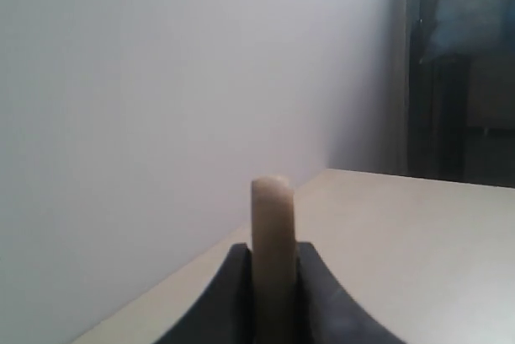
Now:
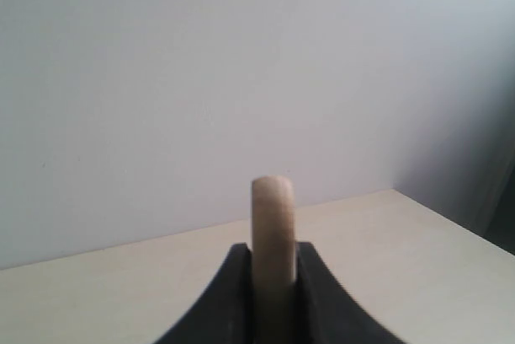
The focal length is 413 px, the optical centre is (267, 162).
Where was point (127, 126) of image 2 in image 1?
[76, 183]
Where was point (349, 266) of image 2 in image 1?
[331, 241]
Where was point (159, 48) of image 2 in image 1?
[85, 92]
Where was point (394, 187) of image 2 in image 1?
[328, 166]
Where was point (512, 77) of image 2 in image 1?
[382, 42]
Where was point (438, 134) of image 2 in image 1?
[345, 107]
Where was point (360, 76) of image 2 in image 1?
[270, 71]
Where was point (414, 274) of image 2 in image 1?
[386, 226]
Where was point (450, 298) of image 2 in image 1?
[424, 232]
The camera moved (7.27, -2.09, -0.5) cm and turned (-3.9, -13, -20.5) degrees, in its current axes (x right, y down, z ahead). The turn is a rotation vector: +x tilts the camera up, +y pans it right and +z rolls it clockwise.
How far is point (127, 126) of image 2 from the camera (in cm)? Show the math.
Match in image 1: (76, 183)
Lens distortion: small
Without the rotation = (76, 183) rotated by (3.9, 13, 20.5) degrees = (187, 107)
Shift in x = 187 − 127 = 60 px
Pixels from centre = 187 − 267 = -80 px
Depth = (focal length × move right − pixels from centre × move ahead) ÷ shift = (413 × 7.27 − (-80) × (-0.5)) ÷ 60 = (3002.51 − 40) ÷ 60 = 2962.51 ÷ 60 = 49.4 cm
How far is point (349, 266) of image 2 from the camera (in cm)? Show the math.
Match in image 1: (331, 241)
Lens distortion: small
Without the rotation = (331, 241) rotated by (3.9, 13, 20.5) degrees = (400, 251)
Shift in x = 400 − 349 = 51 px
Pixels from centre = 400 − 267 = 133 px
Depth = (focal length × move right − pixels from centre × move ahead) ÷ shift = (413 × 7.27 − 133 × (-0.5)) ÷ 51 = (3002.51 − (-66.5)) ÷ 51 = 3069.01 ÷ 51 = 60.2 cm
